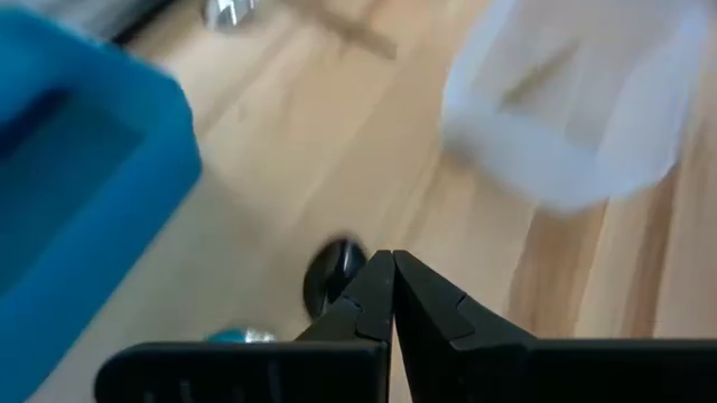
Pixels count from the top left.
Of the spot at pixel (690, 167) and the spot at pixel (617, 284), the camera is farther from the spot at pixel (690, 167).
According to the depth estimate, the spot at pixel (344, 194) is 0.232 metres from the camera.
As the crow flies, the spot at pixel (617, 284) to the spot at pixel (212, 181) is 0.259 metres.
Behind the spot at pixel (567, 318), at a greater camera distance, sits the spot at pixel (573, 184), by 0.036 metres.
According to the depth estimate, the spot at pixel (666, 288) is 0.222 metres from the camera.
